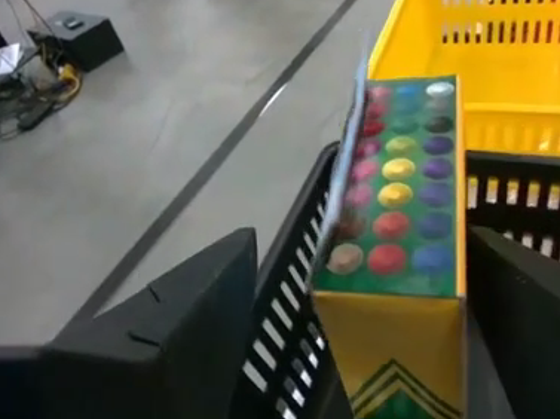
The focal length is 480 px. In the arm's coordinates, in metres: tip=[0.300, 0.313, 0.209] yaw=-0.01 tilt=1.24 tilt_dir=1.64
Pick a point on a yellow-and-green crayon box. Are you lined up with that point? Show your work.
Yellow-and-green crayon box: pixel (398, 186)
Going straight down, the gripper lands at: (365, 244)
Error right in the image ≈ 0.010 m
Error up in the image ≈ 0.010 m
Image right, in the arm's axes = (cos(yaw), sin(yaw)) = (cos(-0.01), sin(-0.01)) = (1.000, -0.010)
Image up, in the arm's axes = (-sin(yaw), cos(yaw)) = (0.010, 1.000)
Move = error right × image right + error up × image up = 0.010 × (1.000, -0.010) + 0.010 × (0.010, 1.000) = (0.010, 0.010) m
New position = tip + move = (0.300, 0.313) + (0.010, 0.010) = (0.310, 0.323) m
Distance to move = √(0.010² + 0.010²) = 0.014 m
Lined up (within 0.02 m)? 0.014 < 0.02, so yes
